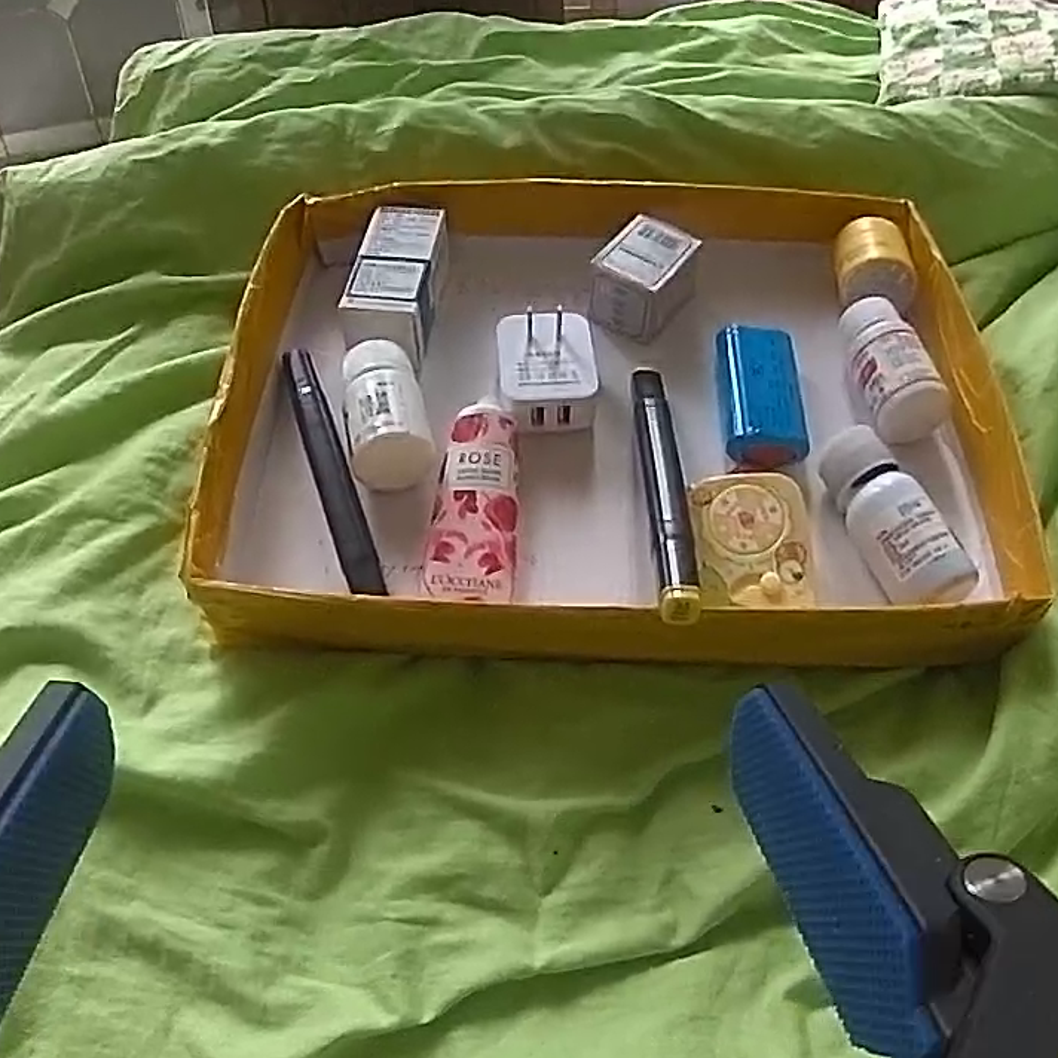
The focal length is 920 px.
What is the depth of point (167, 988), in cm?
24.1
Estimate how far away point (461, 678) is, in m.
0.315
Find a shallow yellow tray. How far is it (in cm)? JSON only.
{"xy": [614, 630], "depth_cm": 29.0}
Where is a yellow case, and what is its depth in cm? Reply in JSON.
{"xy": [751, 538], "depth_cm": 31.0}
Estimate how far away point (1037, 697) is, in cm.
26.2
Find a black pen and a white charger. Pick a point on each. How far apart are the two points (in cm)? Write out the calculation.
Black pen: at (336, 473), depth ≈ 36.2 cm
White charger: at (549, 381), depth ≈ 36.6 cm
Gap in the image plane ≈ 9.3 cm
Depth gap = 36.6 - 36.2 = 0.4 cm
Total distance = √(gap in the image plane² + depth gap²) = √(9.3² + 0.4²) = 9.3 cm
